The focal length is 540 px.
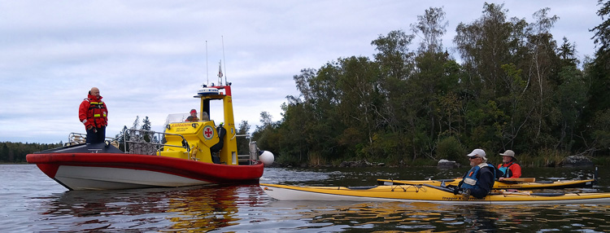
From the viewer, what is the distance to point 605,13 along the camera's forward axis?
4369 centimetres

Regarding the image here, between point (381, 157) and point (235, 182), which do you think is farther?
point (381, 157)

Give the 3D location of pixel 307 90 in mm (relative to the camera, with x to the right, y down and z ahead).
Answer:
(351, -3158, 66375)

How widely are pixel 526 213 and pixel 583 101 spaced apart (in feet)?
134

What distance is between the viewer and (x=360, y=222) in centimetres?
862

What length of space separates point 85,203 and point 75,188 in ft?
10.7

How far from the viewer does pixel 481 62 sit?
49438mm

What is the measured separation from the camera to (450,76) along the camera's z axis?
170ft

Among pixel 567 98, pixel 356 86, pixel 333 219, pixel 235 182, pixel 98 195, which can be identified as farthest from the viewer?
pixel 356 86

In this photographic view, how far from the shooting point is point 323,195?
1129 centimetres

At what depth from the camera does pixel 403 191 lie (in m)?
11.1

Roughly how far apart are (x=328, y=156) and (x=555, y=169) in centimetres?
3089

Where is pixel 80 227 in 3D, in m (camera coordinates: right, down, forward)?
(-3.40, 1.68, 8.16)

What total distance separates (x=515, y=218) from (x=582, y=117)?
44051 mm

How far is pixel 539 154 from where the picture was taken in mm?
42125

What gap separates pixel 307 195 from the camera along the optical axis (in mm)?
11320

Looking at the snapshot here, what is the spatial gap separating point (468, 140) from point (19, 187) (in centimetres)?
3926

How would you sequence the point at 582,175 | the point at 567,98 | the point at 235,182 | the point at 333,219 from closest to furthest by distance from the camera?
the point at 333,219
the point at 235,182
the point at 582,175
the point at 567,98

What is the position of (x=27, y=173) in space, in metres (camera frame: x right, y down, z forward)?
(-16.41, 3.34, 31.81)

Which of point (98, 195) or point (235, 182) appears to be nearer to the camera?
point (98, 195)

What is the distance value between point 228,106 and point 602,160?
34.1 metres

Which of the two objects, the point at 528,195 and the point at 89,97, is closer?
the point at 528,195

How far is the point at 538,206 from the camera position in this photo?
10.7 meters
